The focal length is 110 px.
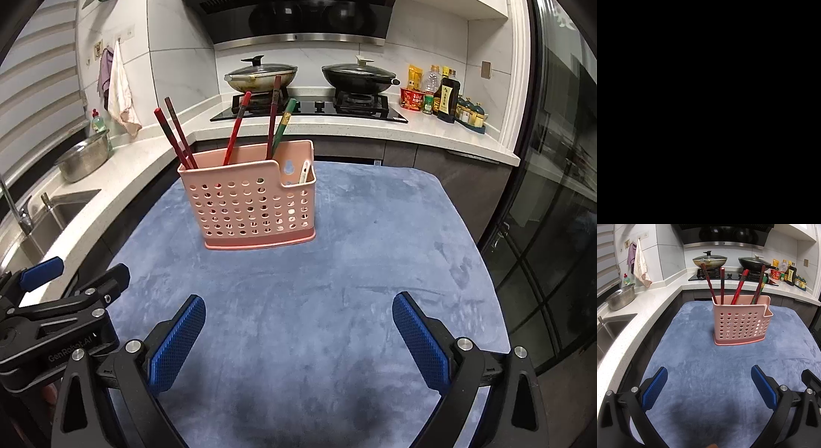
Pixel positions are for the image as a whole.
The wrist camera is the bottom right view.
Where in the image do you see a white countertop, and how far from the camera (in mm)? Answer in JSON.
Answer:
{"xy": [634, 332], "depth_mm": 328}

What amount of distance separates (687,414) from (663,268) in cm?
87.5

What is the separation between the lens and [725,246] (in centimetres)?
86.4

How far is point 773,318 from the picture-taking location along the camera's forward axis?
0.441 m

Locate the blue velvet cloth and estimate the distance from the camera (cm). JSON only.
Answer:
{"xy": [701, 361], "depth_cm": 30.9}

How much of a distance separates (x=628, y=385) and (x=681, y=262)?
121.6 cm

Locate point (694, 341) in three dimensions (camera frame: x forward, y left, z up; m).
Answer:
(0.367, 0.051, -0.021)

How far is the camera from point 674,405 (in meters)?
0.214

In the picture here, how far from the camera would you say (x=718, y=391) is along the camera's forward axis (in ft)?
0.790

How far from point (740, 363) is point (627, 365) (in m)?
0.361

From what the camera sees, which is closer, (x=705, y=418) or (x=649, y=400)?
(x=649, y=400)

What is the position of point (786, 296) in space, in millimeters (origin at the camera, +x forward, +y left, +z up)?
(643, -621, 318)

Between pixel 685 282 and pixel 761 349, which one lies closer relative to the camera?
pixel 761 349

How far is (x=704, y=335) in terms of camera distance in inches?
15.12

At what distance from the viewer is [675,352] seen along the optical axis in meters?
0.339

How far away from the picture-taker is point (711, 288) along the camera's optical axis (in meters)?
0.270

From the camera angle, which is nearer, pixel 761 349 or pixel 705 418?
pixel 705 418

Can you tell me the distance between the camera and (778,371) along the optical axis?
258 mm

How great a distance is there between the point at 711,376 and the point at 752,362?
0.131m

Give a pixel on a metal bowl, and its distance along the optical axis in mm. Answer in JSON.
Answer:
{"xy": [621, 298], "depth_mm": 486}
